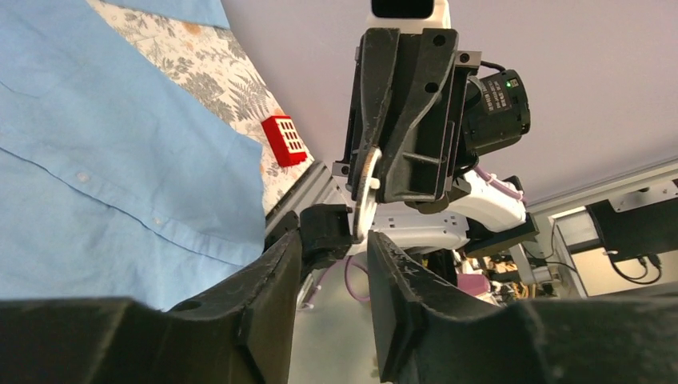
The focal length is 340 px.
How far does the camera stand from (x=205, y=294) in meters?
0.078

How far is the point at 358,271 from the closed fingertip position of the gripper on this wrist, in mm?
642

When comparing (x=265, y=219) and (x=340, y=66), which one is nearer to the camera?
(x=265, y=219)

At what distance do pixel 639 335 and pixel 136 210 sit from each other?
0.461 meters

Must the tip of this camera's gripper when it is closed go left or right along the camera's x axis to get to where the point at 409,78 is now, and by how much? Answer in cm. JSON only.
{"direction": "right", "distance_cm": 4.2}

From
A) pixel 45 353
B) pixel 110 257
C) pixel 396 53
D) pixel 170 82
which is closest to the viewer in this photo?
pixel 45 353

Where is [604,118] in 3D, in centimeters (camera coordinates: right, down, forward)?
(48.9, -14.3, 63.2)

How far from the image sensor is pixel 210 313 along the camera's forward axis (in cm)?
6.2

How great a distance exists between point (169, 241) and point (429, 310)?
0.429 m

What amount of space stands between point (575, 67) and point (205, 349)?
746mm

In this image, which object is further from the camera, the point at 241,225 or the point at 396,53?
the point at 241,225

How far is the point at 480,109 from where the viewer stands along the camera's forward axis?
10.79 inches

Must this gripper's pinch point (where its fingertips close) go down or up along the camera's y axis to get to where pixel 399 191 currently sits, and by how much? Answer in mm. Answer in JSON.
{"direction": "up", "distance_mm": 21}

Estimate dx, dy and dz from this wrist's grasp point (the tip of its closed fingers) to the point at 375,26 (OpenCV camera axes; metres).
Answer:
(0.025, -0.130, 0.075)

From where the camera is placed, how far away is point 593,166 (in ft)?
2.224

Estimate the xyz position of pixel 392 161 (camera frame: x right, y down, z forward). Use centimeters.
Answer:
(2.3, -1.5, 15.4)

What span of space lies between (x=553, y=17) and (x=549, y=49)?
0.166 ft

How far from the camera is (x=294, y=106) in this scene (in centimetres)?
78.1

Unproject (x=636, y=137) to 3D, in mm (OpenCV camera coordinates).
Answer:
(551, -109, 633)

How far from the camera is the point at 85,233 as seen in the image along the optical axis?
1.154ft

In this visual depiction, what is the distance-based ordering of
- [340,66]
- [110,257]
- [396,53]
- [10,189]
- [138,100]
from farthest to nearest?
[340,66] → [138,100] → [110,257] → [10,189] → [396,53]

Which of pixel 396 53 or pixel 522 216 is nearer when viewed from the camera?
pixel 396 53

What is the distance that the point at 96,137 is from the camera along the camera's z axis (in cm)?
39.7

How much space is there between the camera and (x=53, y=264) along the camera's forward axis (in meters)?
0.320

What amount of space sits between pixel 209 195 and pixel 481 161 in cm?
54.7

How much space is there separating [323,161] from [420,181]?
633mm

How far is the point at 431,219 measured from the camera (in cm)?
53.1
